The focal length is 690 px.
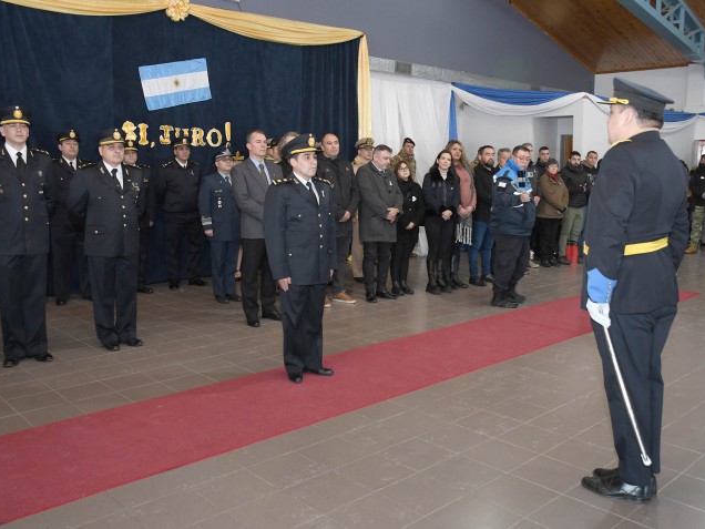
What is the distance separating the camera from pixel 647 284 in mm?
2640

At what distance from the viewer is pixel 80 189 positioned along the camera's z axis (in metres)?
4.88

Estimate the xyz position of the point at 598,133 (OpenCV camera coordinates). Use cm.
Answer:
(371, -198, 1027)

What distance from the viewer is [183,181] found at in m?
7.25

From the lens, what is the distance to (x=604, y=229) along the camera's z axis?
8.53 feet

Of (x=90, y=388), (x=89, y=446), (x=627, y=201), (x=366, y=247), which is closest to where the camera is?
(x=627, y=201)

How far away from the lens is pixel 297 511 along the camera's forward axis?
270 cm

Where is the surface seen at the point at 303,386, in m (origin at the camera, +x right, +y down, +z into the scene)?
(-0.30, 0.75, 4.22)

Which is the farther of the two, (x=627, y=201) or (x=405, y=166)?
(x=405, y=166)

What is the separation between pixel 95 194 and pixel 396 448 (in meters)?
2.94

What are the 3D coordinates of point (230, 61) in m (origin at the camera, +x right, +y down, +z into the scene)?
(-1.39, -2.30, 7.82)

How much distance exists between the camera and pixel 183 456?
323 cm

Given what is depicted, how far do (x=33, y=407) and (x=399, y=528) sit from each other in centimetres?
236

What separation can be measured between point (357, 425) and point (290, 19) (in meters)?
6.23

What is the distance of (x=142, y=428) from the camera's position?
3562 millimetres

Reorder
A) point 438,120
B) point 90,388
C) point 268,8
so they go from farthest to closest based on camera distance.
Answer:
point 438,120, point 268,8, point 90,388

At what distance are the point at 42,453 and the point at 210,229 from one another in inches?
146

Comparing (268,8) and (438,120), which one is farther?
(438,120)

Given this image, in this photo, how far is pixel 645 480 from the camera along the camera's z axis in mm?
2754

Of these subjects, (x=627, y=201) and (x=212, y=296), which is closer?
(x=627, y=201)

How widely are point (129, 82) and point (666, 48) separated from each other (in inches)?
414

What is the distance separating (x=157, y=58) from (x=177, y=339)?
11.3 feet

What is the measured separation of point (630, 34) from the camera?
1279 cm
